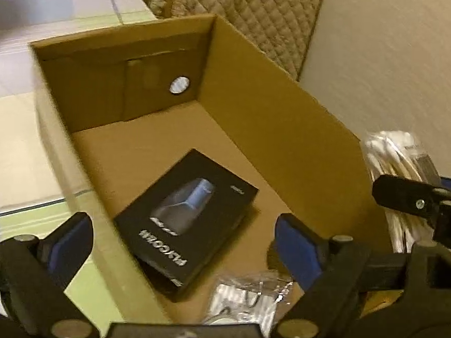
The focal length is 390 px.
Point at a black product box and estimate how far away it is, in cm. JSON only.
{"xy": [183, 219], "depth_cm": 32.1}
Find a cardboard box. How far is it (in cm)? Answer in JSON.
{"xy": [102, 88], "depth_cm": 40.7}
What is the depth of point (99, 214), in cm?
22.8
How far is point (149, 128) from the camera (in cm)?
45.8
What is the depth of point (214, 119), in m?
0.489
